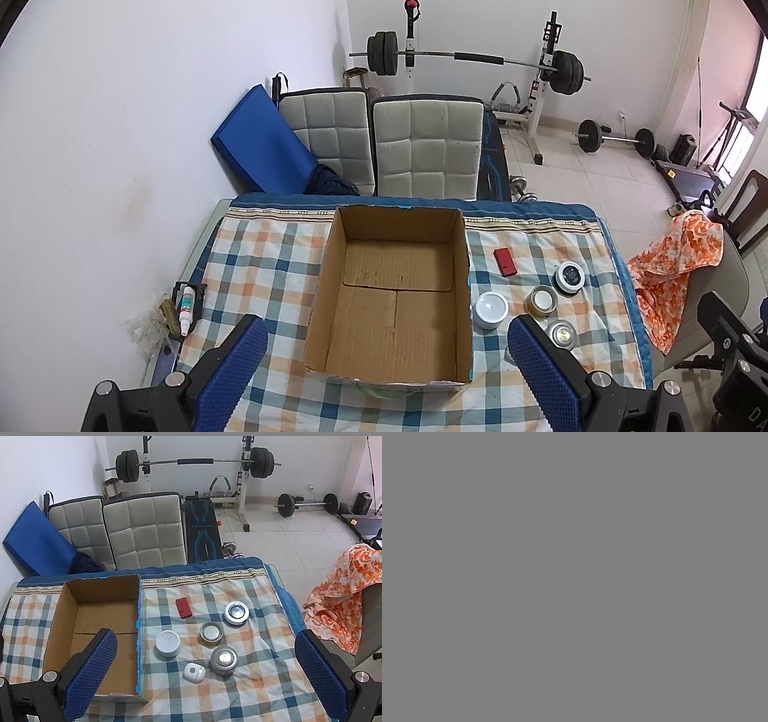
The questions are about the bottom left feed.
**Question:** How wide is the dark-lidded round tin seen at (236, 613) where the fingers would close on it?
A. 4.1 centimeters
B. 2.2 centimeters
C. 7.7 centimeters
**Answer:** C

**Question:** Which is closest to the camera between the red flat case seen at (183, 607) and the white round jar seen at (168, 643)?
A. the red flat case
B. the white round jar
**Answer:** B

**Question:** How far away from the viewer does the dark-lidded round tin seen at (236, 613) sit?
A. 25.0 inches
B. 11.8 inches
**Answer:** A

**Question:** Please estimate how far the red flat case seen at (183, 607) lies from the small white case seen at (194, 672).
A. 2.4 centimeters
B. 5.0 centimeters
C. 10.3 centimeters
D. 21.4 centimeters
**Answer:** D

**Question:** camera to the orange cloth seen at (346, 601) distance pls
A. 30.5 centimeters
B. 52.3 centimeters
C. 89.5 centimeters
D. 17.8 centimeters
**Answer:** C

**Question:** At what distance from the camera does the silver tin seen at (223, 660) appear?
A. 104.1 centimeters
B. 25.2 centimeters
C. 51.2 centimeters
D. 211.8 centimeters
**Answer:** C

